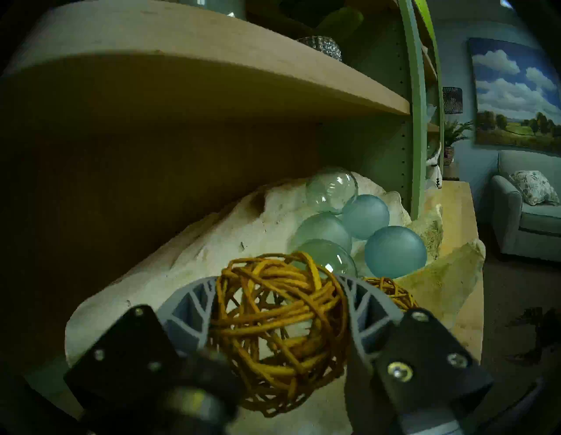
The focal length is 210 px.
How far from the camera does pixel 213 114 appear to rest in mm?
264

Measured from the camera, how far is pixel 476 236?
525 mm

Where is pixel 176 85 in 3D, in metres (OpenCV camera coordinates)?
(-0.066, -0.086, 0.124)

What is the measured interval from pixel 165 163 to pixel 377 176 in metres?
0.50

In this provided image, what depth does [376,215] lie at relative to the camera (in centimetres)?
39.8

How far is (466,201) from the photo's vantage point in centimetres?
80.1

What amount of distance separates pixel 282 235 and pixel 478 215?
289.8cm

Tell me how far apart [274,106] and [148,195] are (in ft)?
0.77

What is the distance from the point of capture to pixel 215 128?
15.38 inches

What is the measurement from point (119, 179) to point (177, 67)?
0.870 ft

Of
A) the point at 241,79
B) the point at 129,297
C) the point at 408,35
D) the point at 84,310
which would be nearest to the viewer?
the point at 241,79

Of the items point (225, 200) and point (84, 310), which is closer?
point (84, 310)

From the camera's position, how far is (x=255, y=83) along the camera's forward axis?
14.8 cm

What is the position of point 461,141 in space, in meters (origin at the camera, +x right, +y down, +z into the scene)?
(2.041, -0.867, 2.061)

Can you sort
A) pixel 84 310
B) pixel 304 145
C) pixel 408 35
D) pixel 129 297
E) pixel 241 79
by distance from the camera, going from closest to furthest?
pixel 241 79
pixel 84 310
pixel 129 297
pixel 408 35
pixel 304 145

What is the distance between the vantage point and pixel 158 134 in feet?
1.04

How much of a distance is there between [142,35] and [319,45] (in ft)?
0.86

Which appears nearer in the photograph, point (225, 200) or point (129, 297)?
point (129, 297)

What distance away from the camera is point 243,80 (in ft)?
0.45

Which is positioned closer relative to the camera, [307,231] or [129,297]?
[129,297]

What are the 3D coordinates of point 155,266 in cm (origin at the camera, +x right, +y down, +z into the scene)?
(-14.6, 5.7, 23.8)

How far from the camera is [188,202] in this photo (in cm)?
37.4

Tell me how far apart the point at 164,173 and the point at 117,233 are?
0.12m
